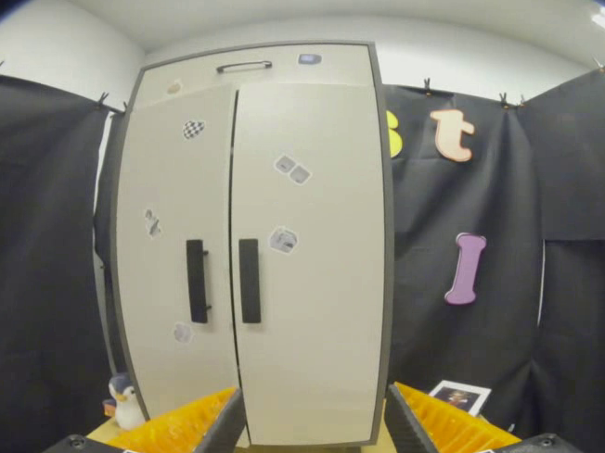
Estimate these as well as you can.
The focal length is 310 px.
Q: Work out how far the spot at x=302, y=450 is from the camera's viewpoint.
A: around 20 inches
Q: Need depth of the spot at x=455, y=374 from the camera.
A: around 35 inches
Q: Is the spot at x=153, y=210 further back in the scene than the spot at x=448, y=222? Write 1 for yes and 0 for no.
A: 0
